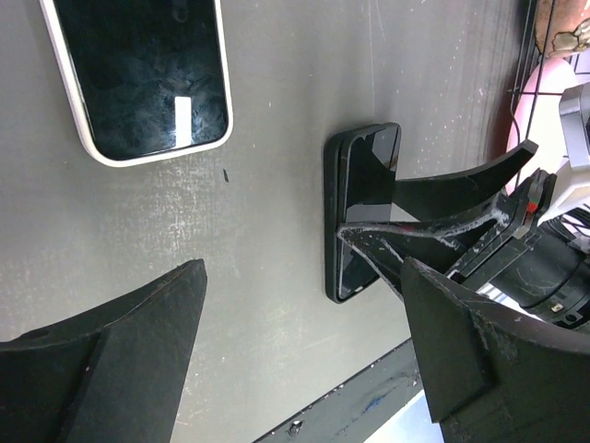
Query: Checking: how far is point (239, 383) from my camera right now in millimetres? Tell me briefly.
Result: That's 279 millimetres.
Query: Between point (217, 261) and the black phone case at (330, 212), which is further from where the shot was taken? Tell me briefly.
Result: Looks like the black phone case at (330, 212).
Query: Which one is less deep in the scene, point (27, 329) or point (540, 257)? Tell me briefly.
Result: It's point (27, 329).
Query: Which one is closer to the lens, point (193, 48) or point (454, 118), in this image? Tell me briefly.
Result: It's point (193, 48).
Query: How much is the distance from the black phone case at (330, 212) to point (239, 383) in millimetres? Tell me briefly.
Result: They're about 151 millimetres apart.
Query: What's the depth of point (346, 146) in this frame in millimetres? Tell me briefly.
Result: 264 millimetres or so.
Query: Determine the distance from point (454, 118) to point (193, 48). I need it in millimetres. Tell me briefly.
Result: Somewhere around 312 millimetres.
